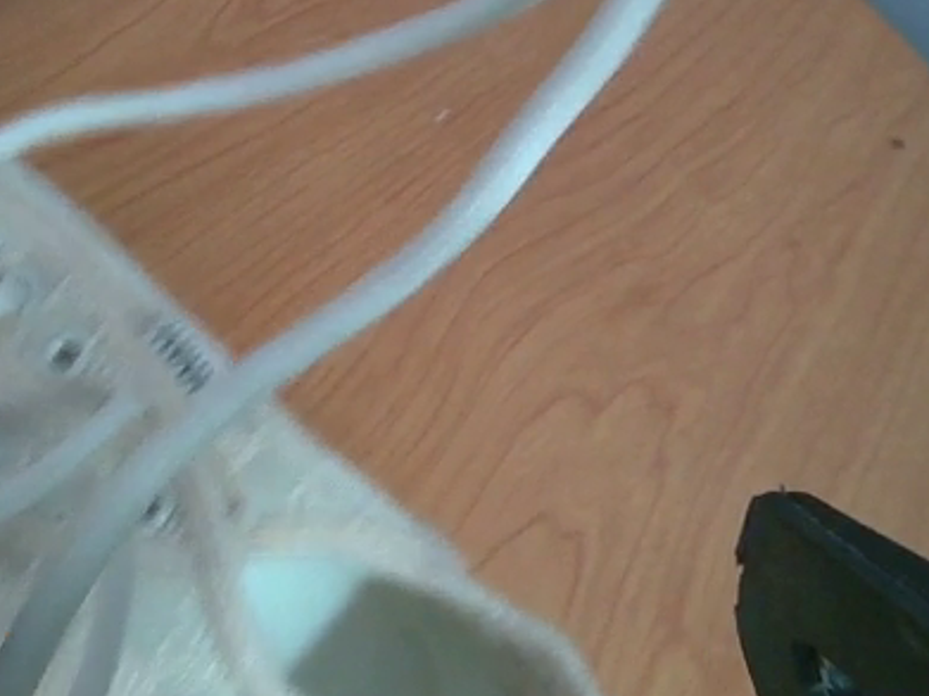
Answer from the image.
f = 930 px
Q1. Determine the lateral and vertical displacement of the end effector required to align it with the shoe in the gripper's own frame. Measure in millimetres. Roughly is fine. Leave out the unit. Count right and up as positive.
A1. -7, -85

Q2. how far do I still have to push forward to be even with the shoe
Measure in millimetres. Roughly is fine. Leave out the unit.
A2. 63

